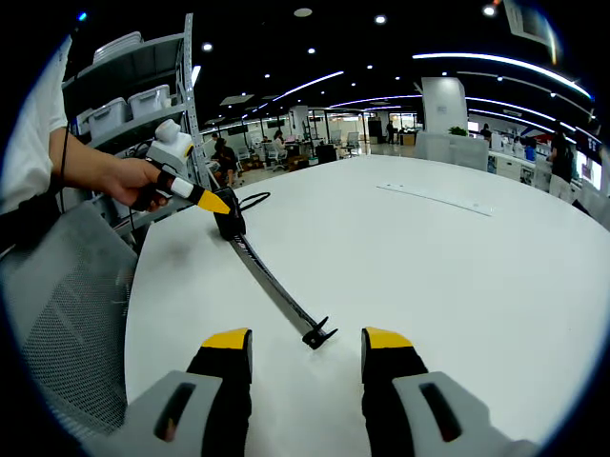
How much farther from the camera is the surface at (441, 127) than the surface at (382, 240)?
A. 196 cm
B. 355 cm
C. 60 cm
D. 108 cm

B.

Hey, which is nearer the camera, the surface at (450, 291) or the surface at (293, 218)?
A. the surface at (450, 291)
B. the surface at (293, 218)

A.

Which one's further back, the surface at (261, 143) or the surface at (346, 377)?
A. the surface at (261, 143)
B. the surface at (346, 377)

A.

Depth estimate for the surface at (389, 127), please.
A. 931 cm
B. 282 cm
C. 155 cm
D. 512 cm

D.

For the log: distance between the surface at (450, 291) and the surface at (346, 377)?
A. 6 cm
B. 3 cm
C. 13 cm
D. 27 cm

C.

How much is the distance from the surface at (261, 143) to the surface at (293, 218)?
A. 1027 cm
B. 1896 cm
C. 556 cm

C.

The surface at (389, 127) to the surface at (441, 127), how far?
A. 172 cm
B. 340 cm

A.

